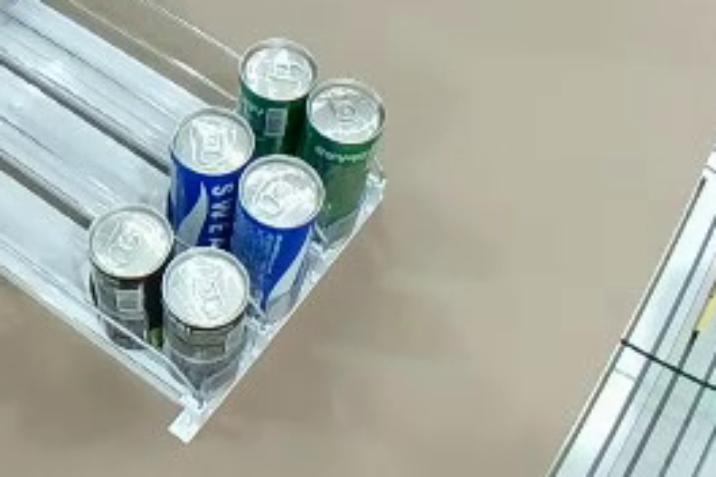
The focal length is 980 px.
[request] how wide would u say the blue lettered can at 277,191 is
Answer in a sentence.
[reply] I'd say 49 mm.
